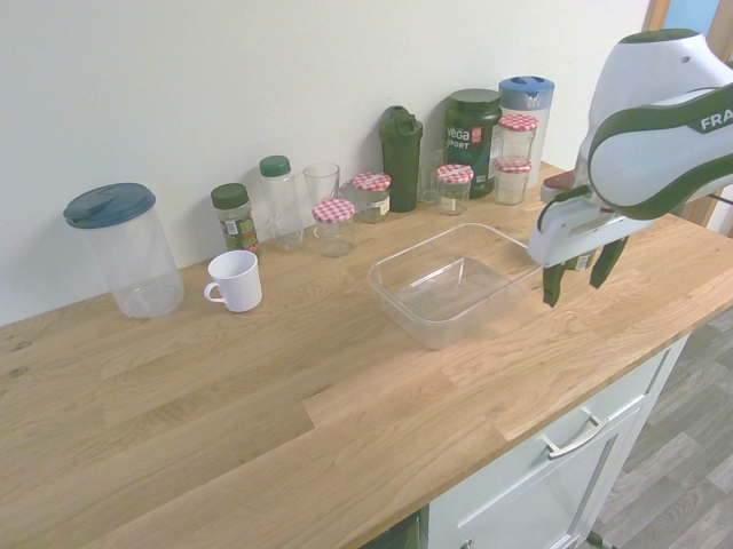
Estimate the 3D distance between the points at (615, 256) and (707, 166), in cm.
31.0
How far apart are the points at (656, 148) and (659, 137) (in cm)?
0.8
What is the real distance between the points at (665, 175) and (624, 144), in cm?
4.2
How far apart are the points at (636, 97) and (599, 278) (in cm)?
29.0
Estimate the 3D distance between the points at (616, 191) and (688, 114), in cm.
7.9
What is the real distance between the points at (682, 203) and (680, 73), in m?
0.143
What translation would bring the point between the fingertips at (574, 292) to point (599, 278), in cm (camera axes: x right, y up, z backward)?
3.7, 2.0, 0.0
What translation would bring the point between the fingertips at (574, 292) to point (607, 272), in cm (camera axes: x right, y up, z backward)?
4.2, 2.9, 1.3
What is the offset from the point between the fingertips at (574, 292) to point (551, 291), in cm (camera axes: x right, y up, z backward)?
-4.8, 0.3, 3.4
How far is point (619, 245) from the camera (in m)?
0.614
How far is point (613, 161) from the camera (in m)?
0.388
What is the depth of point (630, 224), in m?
0.583
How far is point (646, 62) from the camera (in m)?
0.426
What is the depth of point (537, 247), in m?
0.550
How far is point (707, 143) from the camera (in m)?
0.333
